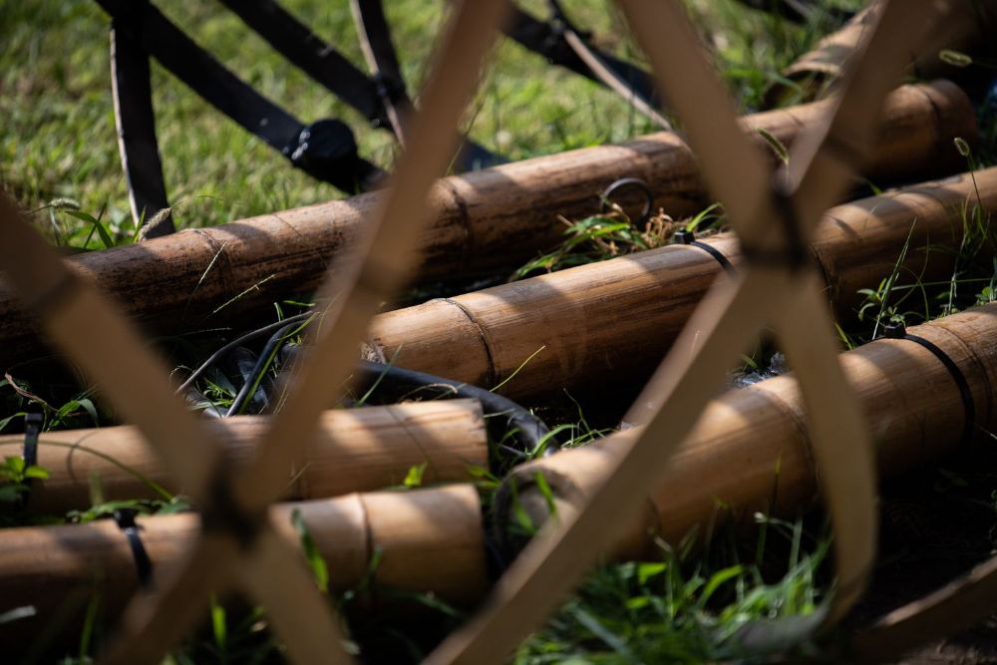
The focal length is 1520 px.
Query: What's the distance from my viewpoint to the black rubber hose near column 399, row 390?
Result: The depth is 48.0 in.
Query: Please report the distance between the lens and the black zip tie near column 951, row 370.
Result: I'd say 47.8 in.
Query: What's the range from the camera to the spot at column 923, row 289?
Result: Maybe 55.1 in.
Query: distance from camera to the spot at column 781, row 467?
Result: The camera is 44.4 in from the spot at column 781, row 467.
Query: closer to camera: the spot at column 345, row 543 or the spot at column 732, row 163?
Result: That would be the spot at column 732, row 163.
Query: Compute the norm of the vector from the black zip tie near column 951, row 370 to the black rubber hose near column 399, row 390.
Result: About 17.3 in apart.
